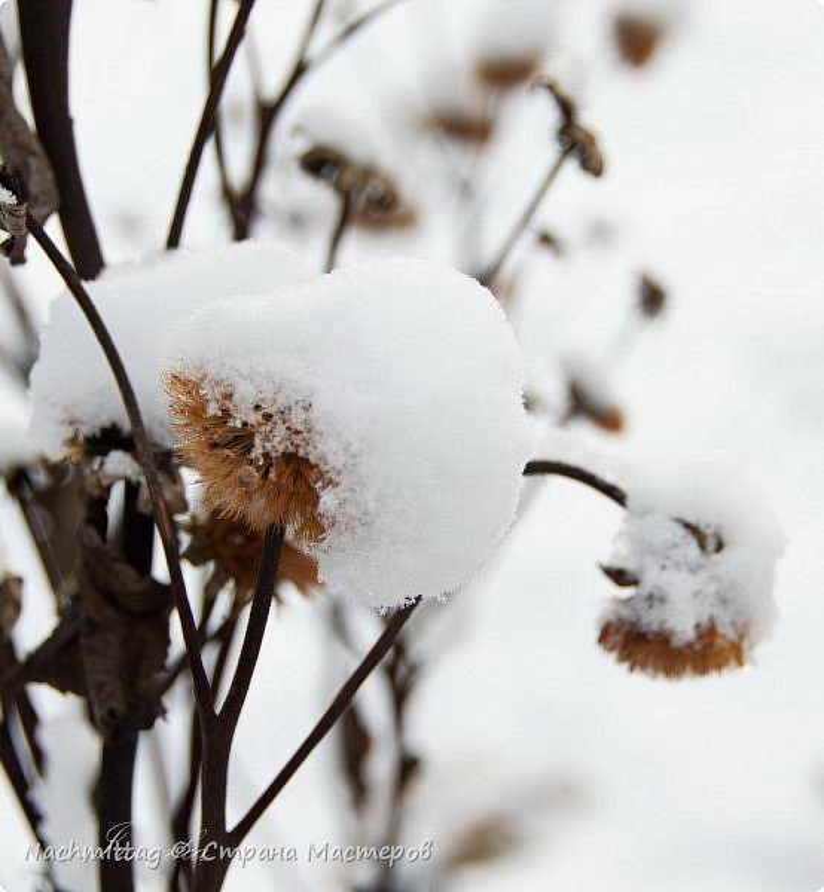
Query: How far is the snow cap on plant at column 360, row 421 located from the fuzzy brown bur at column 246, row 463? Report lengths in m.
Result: 0.015m
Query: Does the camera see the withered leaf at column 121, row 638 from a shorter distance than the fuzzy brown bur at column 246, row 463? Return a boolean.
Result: false
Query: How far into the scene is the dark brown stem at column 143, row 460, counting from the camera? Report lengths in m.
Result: 0.180m
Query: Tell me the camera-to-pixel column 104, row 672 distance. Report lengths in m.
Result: 0.211m
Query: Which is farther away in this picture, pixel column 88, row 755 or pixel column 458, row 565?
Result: pixel column 88, row 755
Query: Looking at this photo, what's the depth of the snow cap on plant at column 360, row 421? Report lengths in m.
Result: 0.165m
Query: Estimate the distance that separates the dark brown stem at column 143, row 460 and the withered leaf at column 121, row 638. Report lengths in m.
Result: 0.043m
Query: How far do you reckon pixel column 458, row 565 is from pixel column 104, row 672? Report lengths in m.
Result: 0.069m
